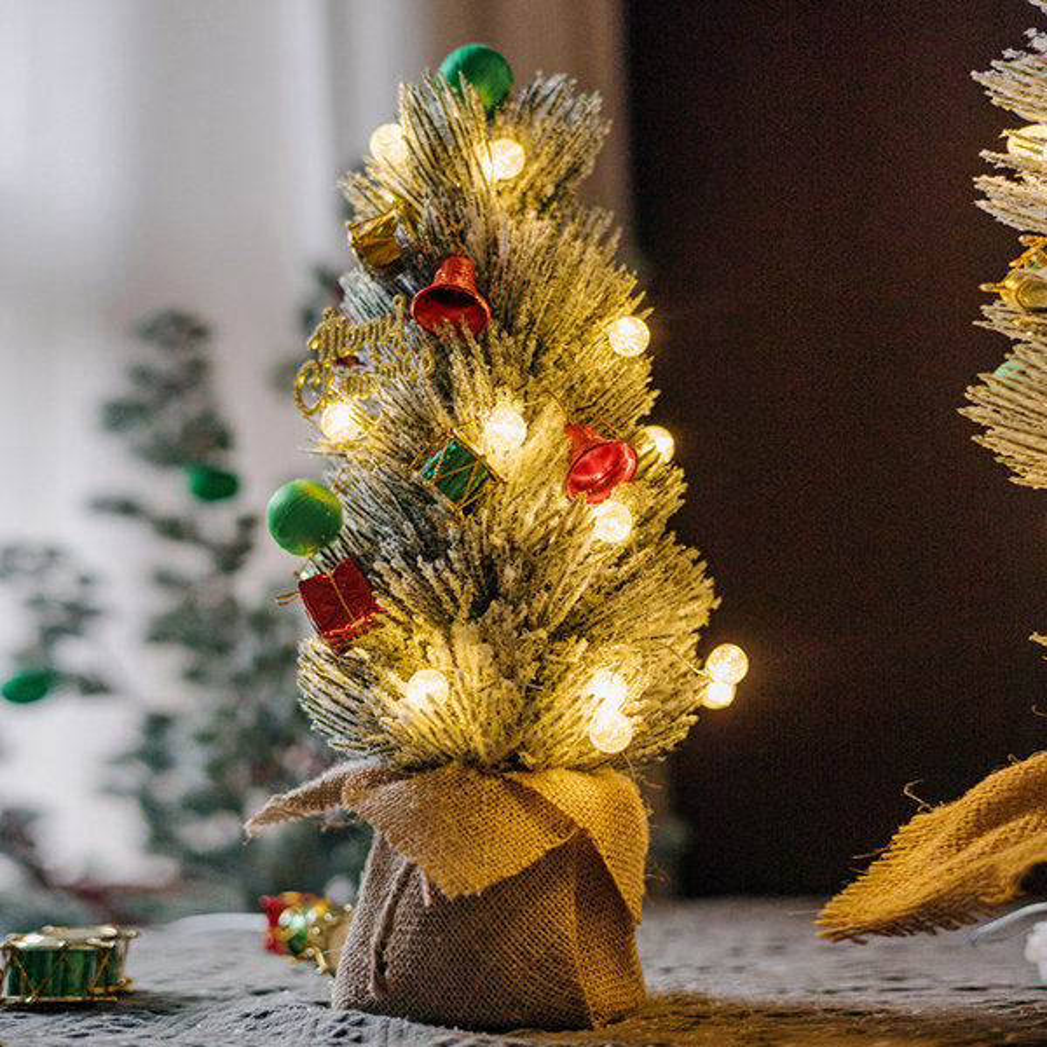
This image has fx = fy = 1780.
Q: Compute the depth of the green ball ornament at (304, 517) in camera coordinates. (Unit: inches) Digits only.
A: 26.0
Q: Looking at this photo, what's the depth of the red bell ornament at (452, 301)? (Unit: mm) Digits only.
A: 689
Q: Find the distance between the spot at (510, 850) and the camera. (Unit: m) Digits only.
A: 0.640
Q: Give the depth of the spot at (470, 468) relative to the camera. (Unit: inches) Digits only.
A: 26.3
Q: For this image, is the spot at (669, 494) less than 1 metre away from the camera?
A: yes
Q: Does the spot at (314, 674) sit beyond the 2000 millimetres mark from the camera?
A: no
